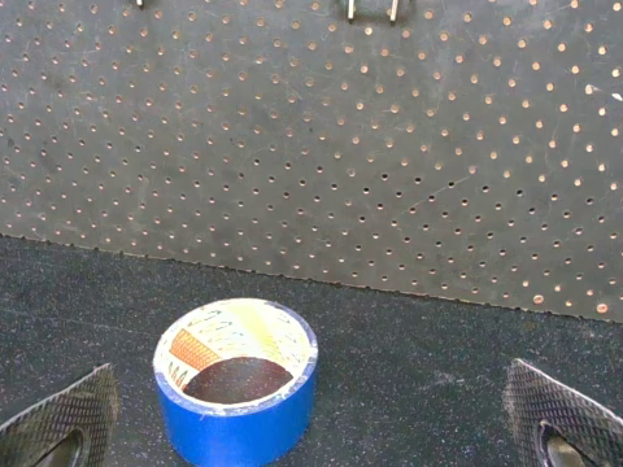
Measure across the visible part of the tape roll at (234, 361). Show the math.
Actual size ≈ 8.2 cm
Edge pixels: (157, 382), (314, 382)
Size in pixels = 314 − 157 = 157 px
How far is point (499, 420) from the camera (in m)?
0.263
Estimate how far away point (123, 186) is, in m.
0.375
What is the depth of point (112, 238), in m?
0.402
